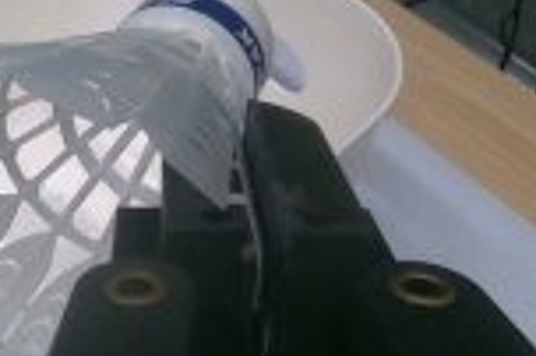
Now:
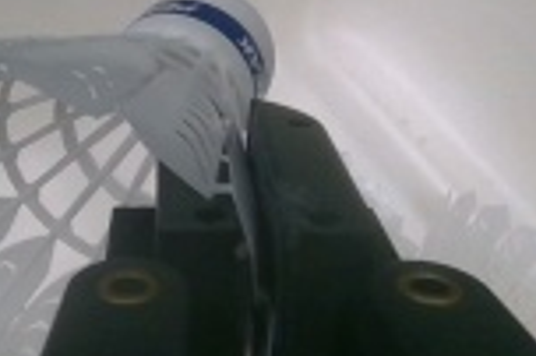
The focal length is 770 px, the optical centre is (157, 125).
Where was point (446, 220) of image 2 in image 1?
hidden
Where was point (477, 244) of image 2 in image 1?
hidden
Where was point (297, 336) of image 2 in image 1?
on the gripper
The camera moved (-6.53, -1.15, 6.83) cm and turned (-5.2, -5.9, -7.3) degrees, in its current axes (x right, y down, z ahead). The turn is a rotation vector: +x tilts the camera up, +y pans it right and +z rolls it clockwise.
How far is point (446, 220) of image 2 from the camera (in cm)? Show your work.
Match in image 1: hidden, so can't triangulate
Depth by eye ≈ 29.0 cm
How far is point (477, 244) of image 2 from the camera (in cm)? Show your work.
Match in image 1: hidden, so can't triangulate
Depth by eye ≈ 28.3 cm
